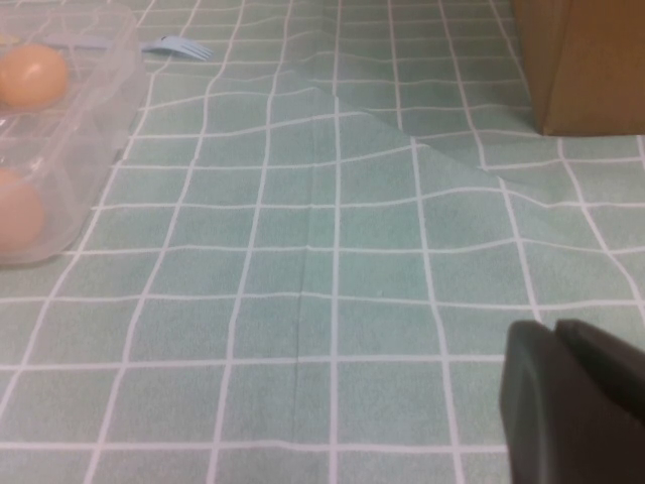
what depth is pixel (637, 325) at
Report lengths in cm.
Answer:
Somewhere near 27.1 cm.
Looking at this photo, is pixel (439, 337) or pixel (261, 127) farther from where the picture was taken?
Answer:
Pixel (261, 127) is further away.
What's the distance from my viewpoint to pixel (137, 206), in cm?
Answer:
The depth is 36.7 cm.
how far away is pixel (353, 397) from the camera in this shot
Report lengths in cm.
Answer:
Close to 25.4 cm.
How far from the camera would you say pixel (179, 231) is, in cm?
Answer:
Somewhere near 34.7 cm.
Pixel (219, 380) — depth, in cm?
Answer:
Approximately 26.7 cm.
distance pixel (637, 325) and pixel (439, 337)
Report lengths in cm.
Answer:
8.6 cm
